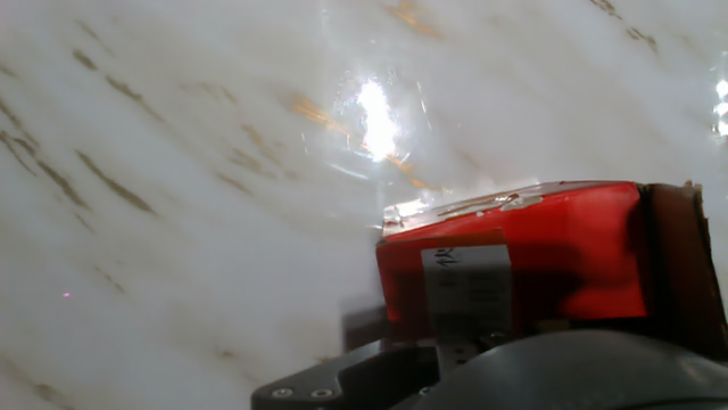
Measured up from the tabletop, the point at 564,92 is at 0 inches.
